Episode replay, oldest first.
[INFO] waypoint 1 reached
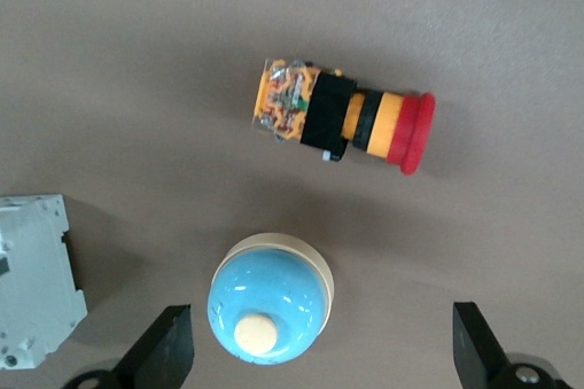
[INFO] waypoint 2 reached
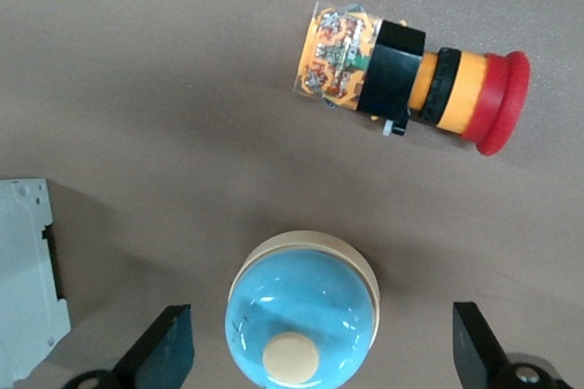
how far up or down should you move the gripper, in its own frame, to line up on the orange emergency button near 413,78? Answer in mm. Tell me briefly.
Estimate: 85 mm up.
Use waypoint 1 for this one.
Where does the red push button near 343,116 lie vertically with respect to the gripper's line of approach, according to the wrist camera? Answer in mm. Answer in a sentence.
I'd say 70 mm up.
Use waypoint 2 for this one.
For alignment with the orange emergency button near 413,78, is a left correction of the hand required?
No.
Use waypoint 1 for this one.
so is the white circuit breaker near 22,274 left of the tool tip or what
Yes.
